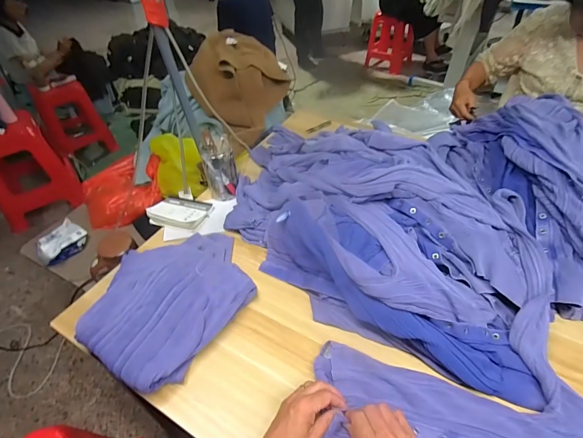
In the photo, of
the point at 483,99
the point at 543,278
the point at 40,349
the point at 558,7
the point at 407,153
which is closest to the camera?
the point at 543,278

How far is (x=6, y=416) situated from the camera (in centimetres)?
118.7

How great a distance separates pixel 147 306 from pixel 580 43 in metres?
1.324

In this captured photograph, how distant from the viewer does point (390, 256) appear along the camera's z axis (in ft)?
2.054

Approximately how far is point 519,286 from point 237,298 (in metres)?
0.516

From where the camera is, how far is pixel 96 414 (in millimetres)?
1203

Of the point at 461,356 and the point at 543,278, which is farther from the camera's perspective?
the point at 543,278

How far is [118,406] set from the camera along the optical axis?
121.9 cm

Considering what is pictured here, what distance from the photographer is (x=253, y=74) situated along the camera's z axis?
44.62 inches

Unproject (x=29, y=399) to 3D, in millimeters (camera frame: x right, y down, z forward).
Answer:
(-942, 646, 1226)

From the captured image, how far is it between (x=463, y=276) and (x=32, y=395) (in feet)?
4.899

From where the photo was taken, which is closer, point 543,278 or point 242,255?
point 543,278

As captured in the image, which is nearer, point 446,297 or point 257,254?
point 446,297

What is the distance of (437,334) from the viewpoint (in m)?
0.555

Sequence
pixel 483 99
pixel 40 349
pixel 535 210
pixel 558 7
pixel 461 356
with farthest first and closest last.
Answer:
pixel 483 99 > pixel 40 349 > pixel 558 7 > pixel 535 210 > pixel 461 356

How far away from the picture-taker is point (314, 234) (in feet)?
2.225

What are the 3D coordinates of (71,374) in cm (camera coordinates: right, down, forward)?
(-83.7, 58.8, 129.7)

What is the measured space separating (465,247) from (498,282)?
0.081 meters

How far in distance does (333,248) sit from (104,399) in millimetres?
1142

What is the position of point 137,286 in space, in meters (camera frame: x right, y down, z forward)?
(-0.295, 0.130, 0.657)

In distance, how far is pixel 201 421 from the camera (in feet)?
1.783

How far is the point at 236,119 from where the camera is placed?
1.120 m

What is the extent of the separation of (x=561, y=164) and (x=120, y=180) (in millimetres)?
1207
